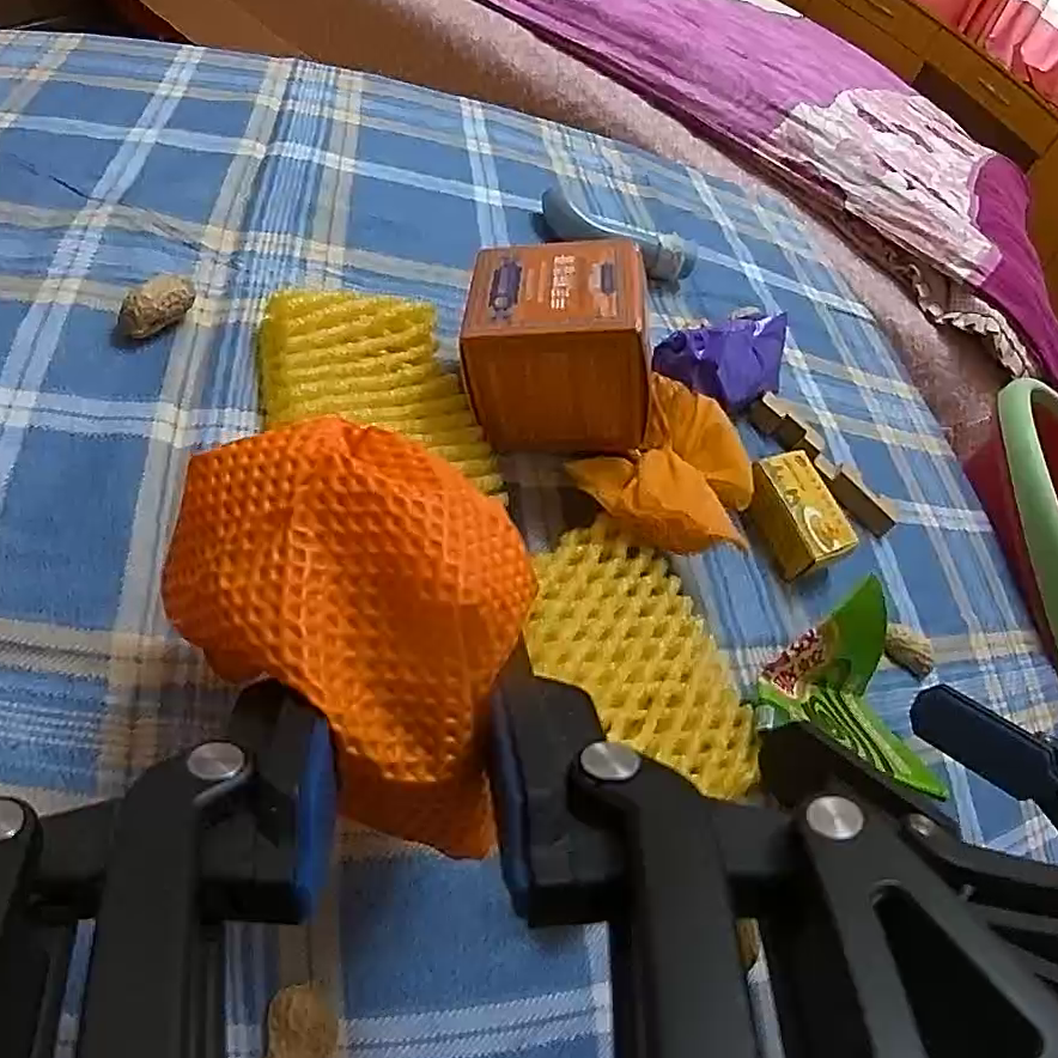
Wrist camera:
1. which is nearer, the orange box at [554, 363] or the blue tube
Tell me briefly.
That would be the orange box.
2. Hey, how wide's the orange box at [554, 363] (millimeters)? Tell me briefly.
Just about 48 millimetres.
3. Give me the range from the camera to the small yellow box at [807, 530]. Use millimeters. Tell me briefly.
Depth: 214 millimetres.
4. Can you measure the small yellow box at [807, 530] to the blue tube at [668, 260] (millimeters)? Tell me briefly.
Looks like 140 millimetres.
